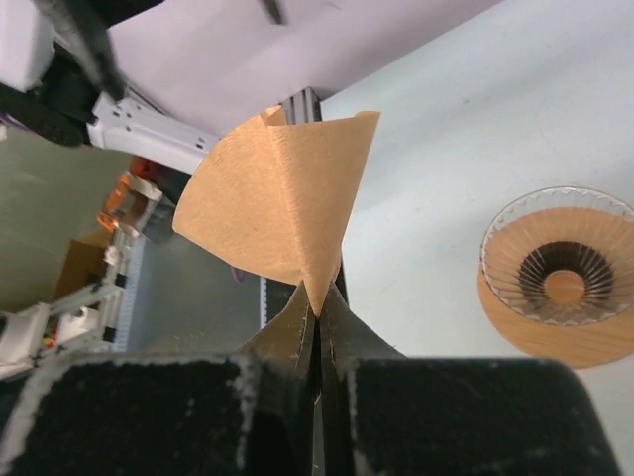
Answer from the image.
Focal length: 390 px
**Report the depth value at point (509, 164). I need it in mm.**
The camera is 497 mm from point (509, 164).

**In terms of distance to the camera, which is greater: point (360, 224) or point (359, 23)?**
Point (359, 23) sits farther back.

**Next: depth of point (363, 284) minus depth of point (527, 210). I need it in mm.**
Around 244 mm deeper.

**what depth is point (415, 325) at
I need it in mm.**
472 mm, roughly.

